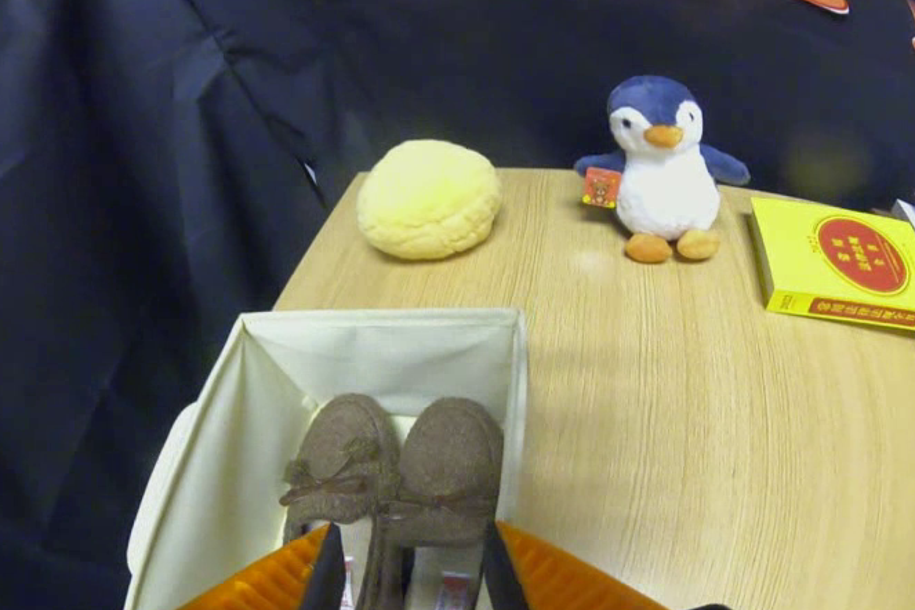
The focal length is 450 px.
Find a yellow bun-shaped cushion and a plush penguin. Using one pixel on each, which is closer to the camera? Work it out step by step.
Yellow bun-shaped cushion: at (431, 199), depth ≈ 44.6 cm
Plush penguin: at (661, 181), depth ≈ 39.2 cm
Compare the depths: 39.2 < 44.6
Closer: plush penguin
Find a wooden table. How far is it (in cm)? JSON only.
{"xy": [692, 440], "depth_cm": 33.6}
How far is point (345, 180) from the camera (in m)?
0.87
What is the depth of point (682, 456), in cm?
33.1
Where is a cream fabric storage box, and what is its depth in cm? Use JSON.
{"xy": [235, 413], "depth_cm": 29.1}
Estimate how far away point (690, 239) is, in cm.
41.4
